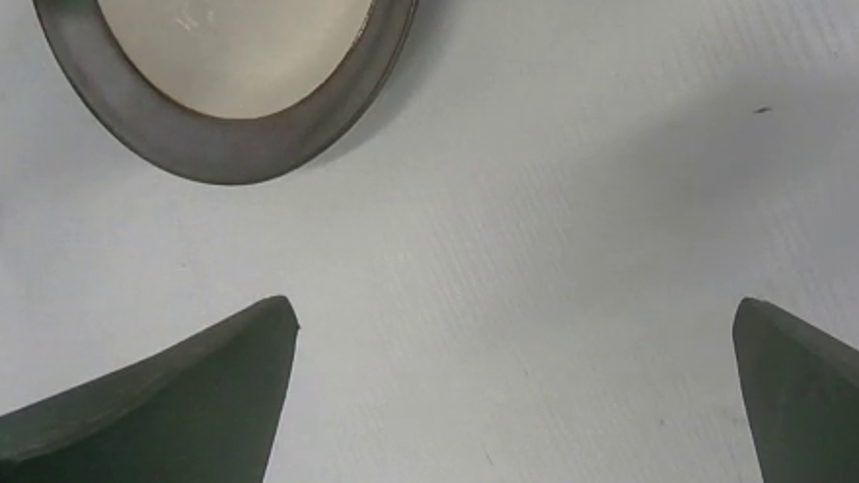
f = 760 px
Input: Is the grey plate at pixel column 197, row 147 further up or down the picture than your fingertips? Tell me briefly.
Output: The grey plate at pixel column 197, row 147 is further up in the picture.
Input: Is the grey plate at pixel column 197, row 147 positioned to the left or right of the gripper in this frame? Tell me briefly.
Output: Confirmed: left.
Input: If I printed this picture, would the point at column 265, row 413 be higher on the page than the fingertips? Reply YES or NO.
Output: NO.
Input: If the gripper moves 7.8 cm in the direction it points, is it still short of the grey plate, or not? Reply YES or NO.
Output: YES
